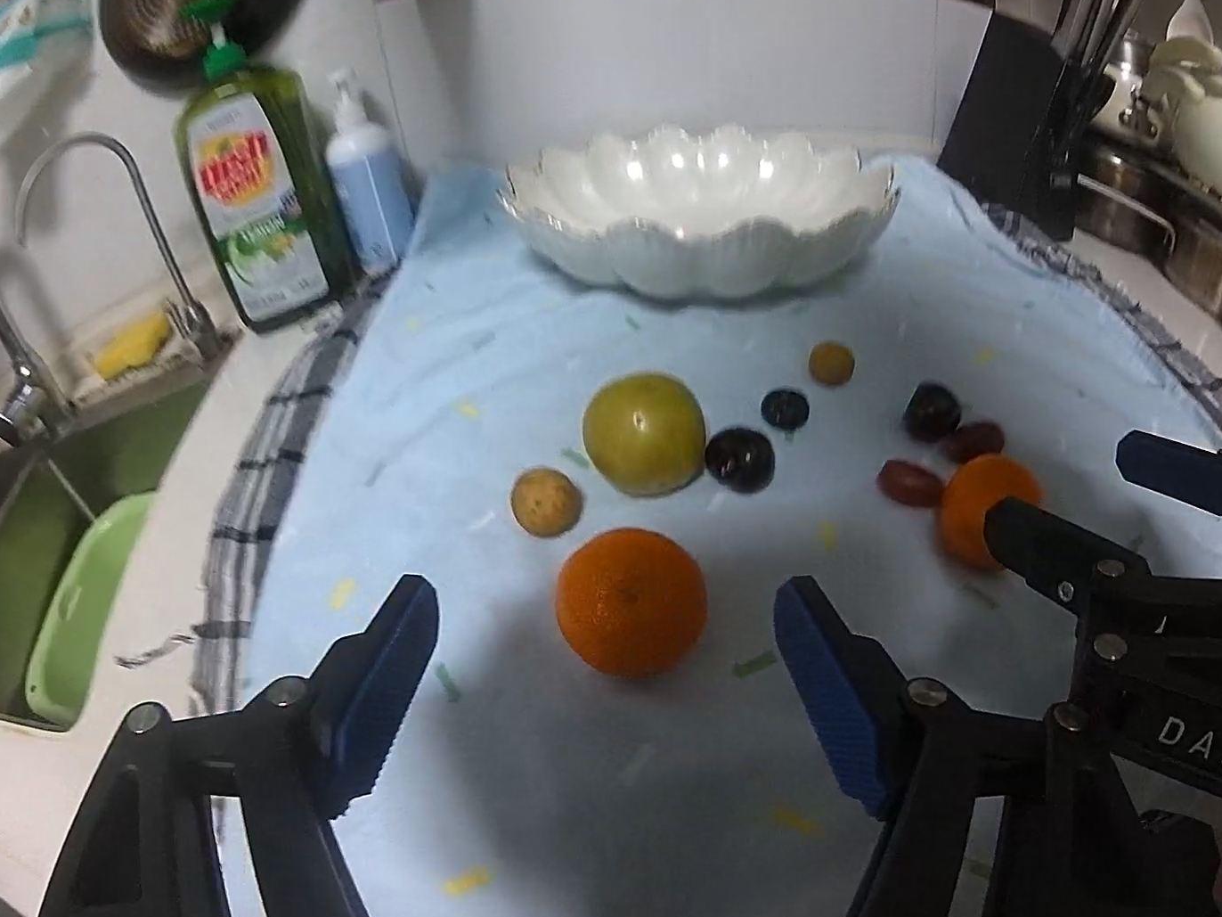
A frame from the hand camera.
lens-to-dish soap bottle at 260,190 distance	31.8 centimeters
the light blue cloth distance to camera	32.4 centimeters
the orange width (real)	4.6 centimeters
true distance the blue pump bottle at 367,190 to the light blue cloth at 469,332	18.2 centimeters
